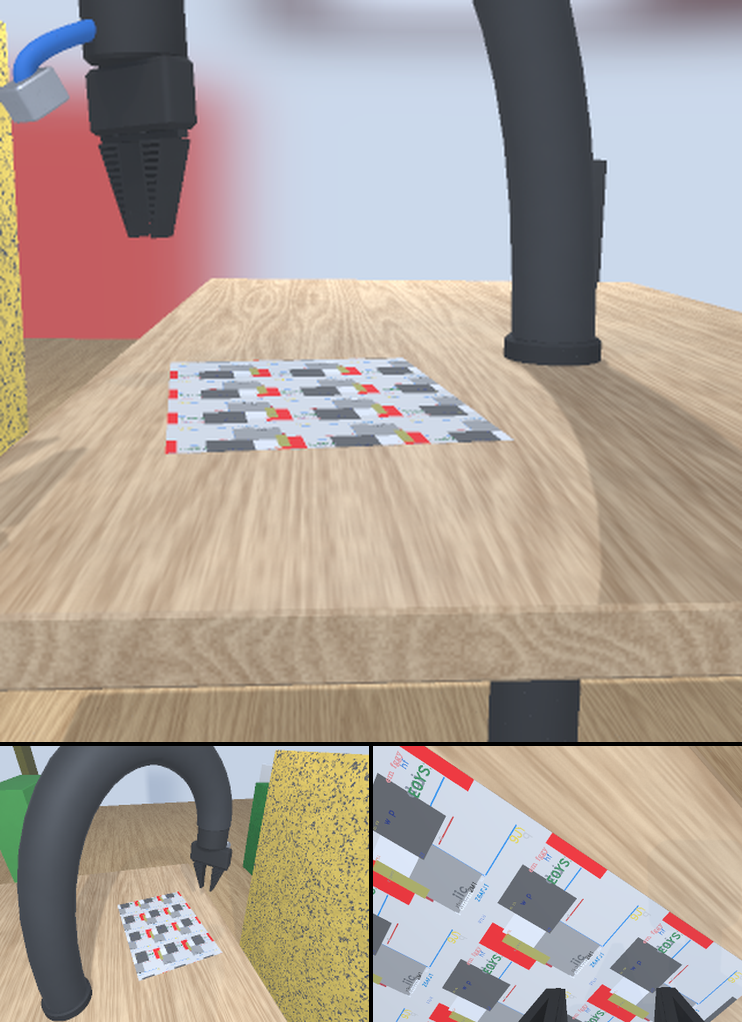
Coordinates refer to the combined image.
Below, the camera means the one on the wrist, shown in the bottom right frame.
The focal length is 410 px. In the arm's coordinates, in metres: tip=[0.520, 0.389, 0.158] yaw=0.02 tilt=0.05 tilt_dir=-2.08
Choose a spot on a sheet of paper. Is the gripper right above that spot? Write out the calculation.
Sheet of paper: at (495, 929)
Where the gripper would land: (615, 851)
Error right in the picture ~ -0.068 m
Error up in the picture ~ -0.048 m
Picture right, in the arm's axes = (cos(yaw), sin(yaw)) = (cos(0.02), sin(0.02)) = (1.000, 0.020)
Picture up, in the arm's axes = (-sin(yaw), cos(yaw)) = (-0.020, 1.000)
Move = error right * picture right + error up * picture up = -0.068 * (1.000, 0.020) + (-0.048) * (-0.020, 1.000) = (-0.067, -0.049) m
Target = tip + move = (0.520, 0.389) + (-0.067, -0.049) = (0.453, 0.340) m
Length of the move = sqrt((-0.067)**2 + (-0.049)**2) = 0.083 m
Lined up (within 0.02 m)? 0.083 >= 0.02, so no
